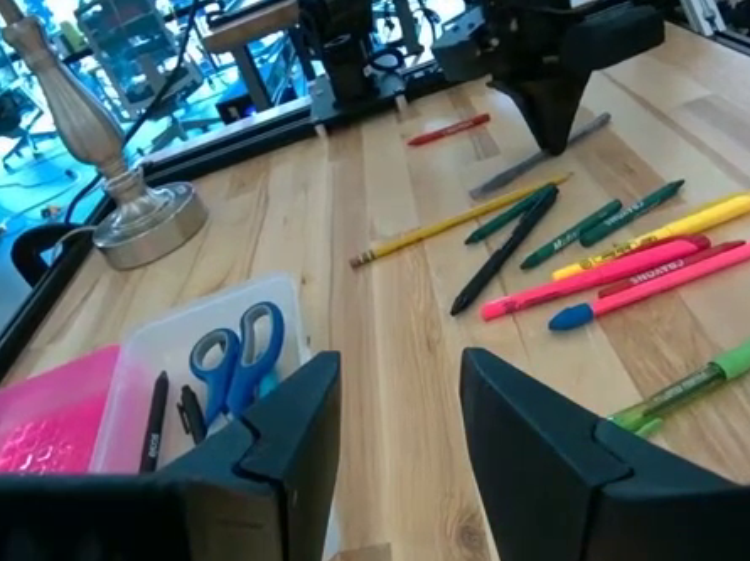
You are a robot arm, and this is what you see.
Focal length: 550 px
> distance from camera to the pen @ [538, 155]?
470 mm
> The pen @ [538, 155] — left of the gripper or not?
No
